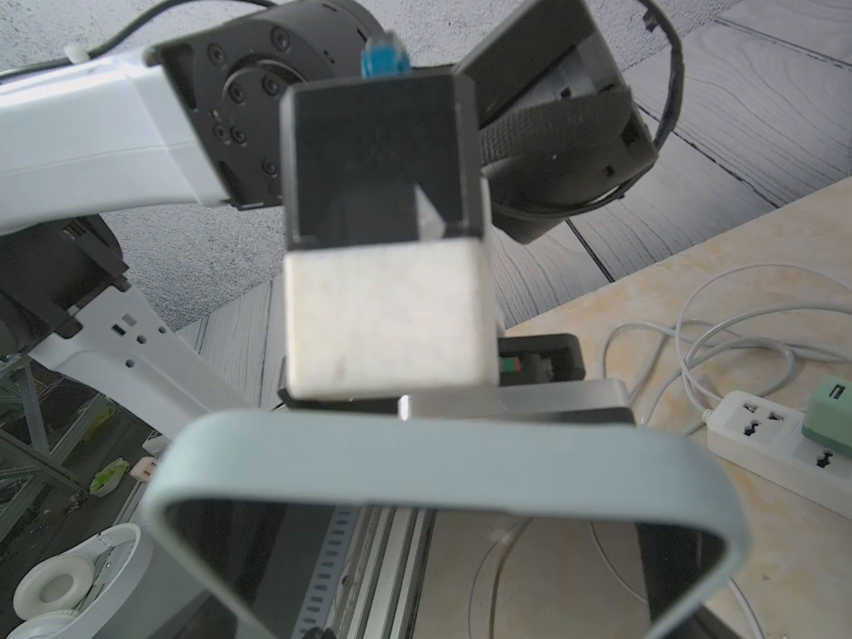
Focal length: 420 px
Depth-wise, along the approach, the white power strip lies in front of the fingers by 21.1cm.
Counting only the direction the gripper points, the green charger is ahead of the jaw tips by 17.4cm.
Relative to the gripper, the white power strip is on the right.
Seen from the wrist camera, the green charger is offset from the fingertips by 26.8cm to the right.
